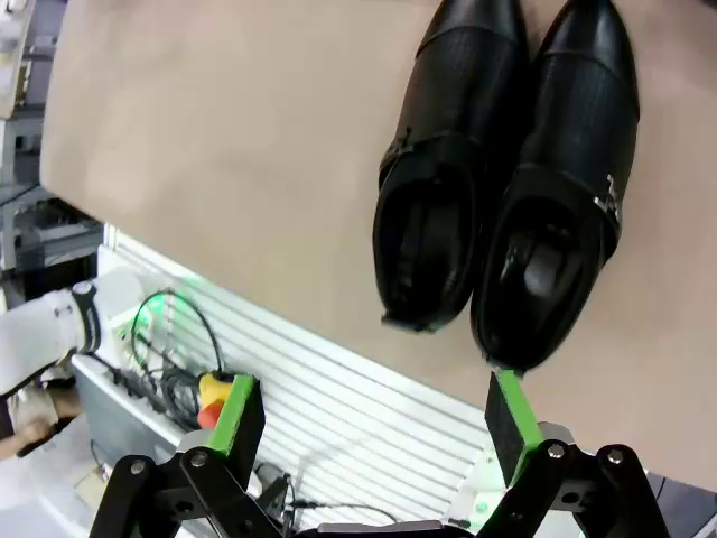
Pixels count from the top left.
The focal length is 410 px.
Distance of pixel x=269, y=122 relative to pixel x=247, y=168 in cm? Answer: They're about 5.2 cm apart.
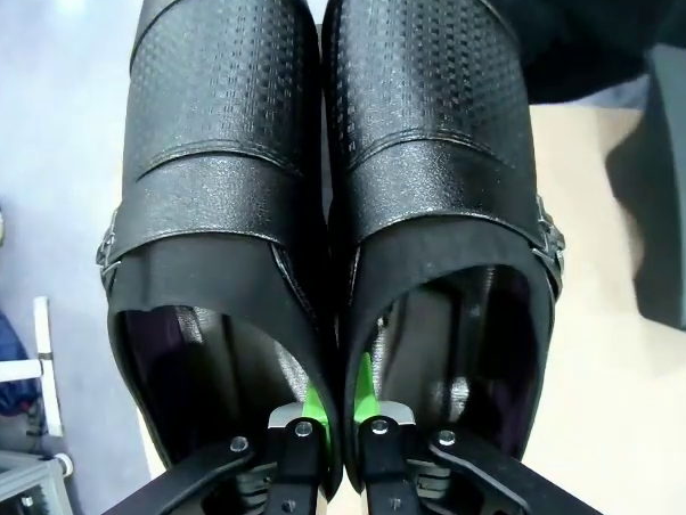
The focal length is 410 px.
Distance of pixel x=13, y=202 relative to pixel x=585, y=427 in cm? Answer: They're about 189.6 cm apart.
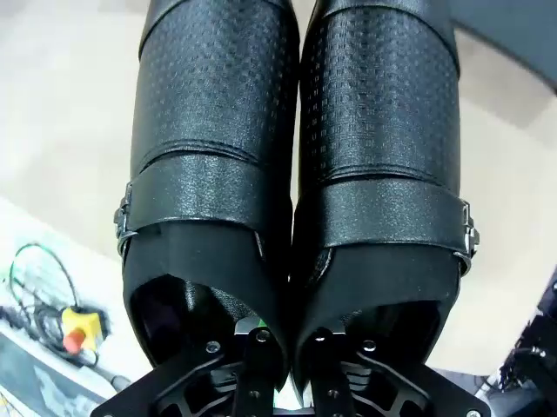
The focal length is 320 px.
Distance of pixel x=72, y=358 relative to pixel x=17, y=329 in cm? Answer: They're about 20.3 cm apart.
